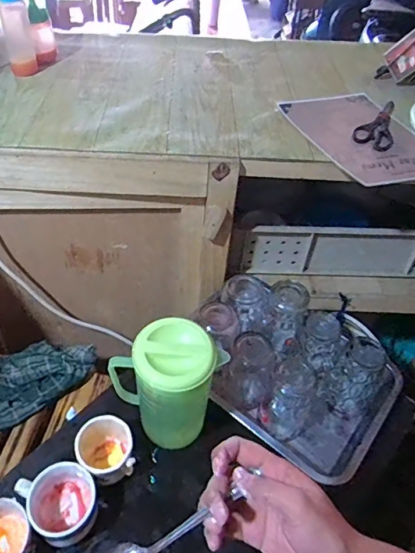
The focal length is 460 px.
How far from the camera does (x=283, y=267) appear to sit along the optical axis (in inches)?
40.82

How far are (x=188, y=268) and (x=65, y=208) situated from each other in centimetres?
29.3

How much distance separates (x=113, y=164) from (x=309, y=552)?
608 millimetres

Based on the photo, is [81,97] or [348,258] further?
[348,258]

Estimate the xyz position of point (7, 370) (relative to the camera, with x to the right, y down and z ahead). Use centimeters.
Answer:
(-38.8, 18.0, 88.7)

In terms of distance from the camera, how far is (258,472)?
0.39 m

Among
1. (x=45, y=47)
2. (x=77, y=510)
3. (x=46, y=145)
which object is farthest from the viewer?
(x=45, y=47)

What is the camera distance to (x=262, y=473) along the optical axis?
0.39 metres

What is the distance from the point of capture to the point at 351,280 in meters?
1.05

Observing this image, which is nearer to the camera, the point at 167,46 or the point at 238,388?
the point at 238,388

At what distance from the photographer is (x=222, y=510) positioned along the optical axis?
363 mm

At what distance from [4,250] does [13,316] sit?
1.130 ft

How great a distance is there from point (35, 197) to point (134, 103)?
0.27 metres

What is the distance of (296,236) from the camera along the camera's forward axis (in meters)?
0.97

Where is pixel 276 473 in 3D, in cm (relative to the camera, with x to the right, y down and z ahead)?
(5.4, 15.6, 39.0)

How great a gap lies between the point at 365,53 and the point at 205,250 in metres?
0.69

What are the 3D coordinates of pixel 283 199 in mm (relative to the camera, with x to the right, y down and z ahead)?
(174, -181, 1058)

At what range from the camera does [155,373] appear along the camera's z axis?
1.949 feet

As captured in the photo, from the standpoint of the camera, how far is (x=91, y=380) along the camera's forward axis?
91.9cm

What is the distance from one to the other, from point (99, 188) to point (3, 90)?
33.0cm

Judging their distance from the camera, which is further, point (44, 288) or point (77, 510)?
point (44, 288)

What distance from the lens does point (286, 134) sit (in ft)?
2.72

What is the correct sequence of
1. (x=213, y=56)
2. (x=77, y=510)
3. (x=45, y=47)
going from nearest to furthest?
(x=77, y=510), (x=45, y=47), (x=213, y=56)
